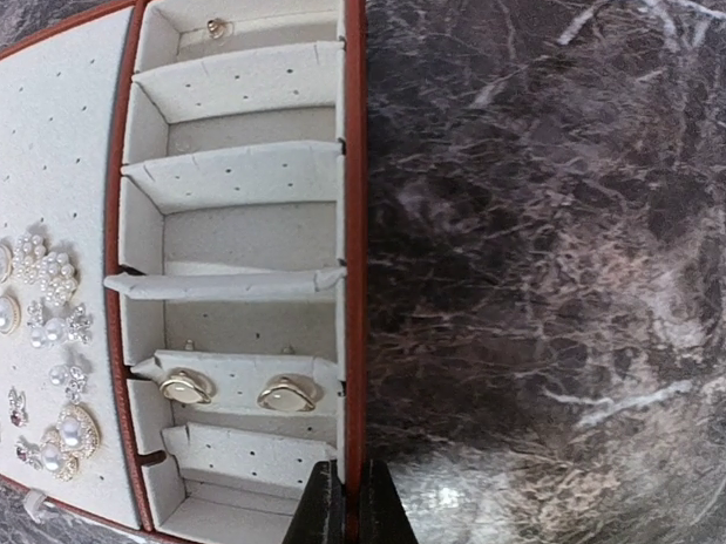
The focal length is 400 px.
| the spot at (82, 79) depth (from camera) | 3 inches |
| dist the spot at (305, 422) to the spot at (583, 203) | 4 inches |
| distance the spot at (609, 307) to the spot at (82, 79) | 6 inches |
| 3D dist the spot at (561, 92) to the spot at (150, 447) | 6 inches |
